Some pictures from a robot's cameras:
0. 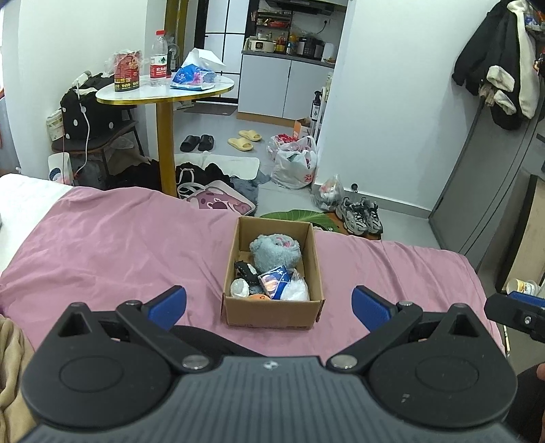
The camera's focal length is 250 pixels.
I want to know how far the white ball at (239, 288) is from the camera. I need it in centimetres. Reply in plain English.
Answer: The white ball at (239, 288) appears at a camera distance of 39.9cm.
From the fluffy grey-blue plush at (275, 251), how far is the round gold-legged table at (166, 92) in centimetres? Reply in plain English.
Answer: Measured in 3D, the distance from the fluffy grey-blue plush at (275, 251) to the round gold-legged table at (166, 92) is 61.2cm.
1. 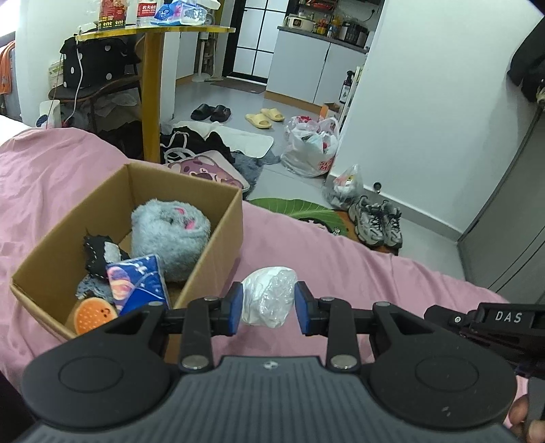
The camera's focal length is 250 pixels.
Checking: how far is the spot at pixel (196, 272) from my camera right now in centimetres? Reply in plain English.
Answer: The distance from the camera to the spot at pixel (196, 272) is 16.4cm.
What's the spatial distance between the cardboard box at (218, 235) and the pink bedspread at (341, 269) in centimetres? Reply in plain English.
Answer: The cardboard box at (218, 235) and the pink bedspread at (341, 269) sit about 18.2cm from each other.
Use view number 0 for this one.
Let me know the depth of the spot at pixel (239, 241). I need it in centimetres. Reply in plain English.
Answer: In camera coordinates, the spot at pixel (239, 241) has a depth of 50.6cm.
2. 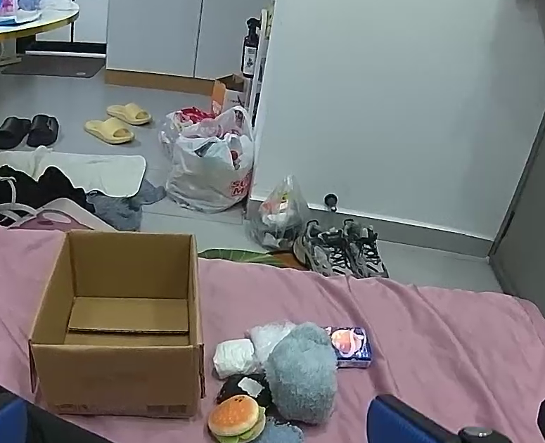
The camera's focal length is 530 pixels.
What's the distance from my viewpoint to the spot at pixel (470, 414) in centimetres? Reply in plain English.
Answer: From where the picture was taken, the spot at pixel (470, 414) is about 53.3cm away.
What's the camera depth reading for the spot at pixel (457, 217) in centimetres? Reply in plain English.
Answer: The spot at pixel (457, 217) has a depth from the camera of 172.2cm.
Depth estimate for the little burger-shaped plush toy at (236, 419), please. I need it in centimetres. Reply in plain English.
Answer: From the lens, the little burger-shaped plush toy at (236, 419) is about 44.2cm away.
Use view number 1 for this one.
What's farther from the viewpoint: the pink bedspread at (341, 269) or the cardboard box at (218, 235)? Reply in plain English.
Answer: From the camera's viewpoint, the farther of the pink bedspread at (341, 269) and the cardboard box at (218, 235) is the pink bedspread.
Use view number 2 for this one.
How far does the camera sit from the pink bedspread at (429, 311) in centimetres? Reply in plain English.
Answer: The range from the camera to the pink bedspread at (429, 311) is 66.7cm.
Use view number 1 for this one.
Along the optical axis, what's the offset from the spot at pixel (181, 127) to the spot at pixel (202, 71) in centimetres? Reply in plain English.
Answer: The additional distance from the camera to the spot at pixel (202, 71), beyond the spot at pixel (181, 127), is 132.7cm.
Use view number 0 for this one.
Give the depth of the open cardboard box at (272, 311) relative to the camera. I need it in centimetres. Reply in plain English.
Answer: Relative to the camera, the open cardboard box at (272, 311) sits at a depth of 36.8cm.
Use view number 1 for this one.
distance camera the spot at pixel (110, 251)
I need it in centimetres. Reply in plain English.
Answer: The estimated depth of the spot at pixel (110, 251) from the camera is 21.8cm.
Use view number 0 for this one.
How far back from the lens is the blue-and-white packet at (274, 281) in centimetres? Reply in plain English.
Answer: Relative to the camera, the blue-and-white packet at (274, 281) sits at a depth of 43.1cm.
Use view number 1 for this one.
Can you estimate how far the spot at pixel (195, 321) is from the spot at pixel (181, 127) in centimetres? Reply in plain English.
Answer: The straight-line distance between the spot at pixel (181, 127) and the spot at pixel (195, 321) is 121.9cm.
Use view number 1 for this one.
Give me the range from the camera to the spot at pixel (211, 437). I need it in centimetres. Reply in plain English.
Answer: The distance from the camera to the spot at pixel (211, 437) is 3.5cm.
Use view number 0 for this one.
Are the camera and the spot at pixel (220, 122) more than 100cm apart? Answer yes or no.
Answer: yes
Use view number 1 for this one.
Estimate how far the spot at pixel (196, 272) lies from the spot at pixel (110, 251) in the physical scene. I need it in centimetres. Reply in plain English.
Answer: A straight line from the spot at pixel (110, 251) to the spot at pixel (196, 272) would be 12.5cm long.
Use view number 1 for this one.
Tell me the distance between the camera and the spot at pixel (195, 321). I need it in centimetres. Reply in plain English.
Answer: The estimated depth of the spot at pixel (195, 321) from the camera is 8.3cm.
